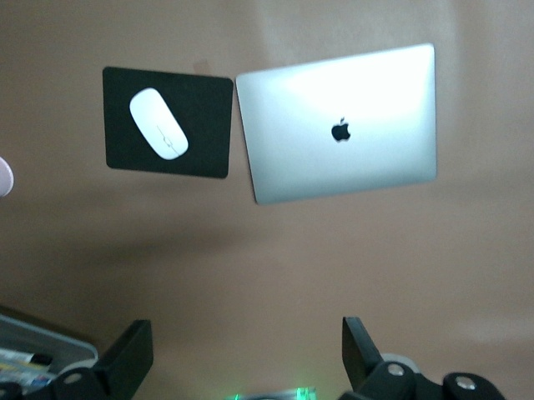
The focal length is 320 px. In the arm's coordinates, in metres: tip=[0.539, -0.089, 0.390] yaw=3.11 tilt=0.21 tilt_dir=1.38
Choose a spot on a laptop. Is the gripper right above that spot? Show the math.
Laptop: at (344, 125)
Spot straight below the gripper: (270, 173)
Offset right in the picture: about 0.117 m
Offset up in the picture: about 0.076 m
Picture right, in the arm's axes = (cos(yaw), sin(yaw)) = (cos(3.11), sin(3.11)) = (-1.000, 0.032)
Picture up, in the arm's axes = (-sin(yaw), cos(yaw)) = (-0.032, -1.000)
Move = offset right * picture right + offset up * picture up = 0.117 * (-1.000, 0.032) + 0.076 * (-0.032, -1.000) = (-0.119, -0.072) m
Target = tip + move = (0.539, -0.089) + (-0.119, -0.072) = (0.420, -0.161) m
Distance to move = sqrt((-0.119)^2 + (-0.072)^2) = 0.139 m
Lined up (within 0.02 m)? 0.139 >= 0.02, so no
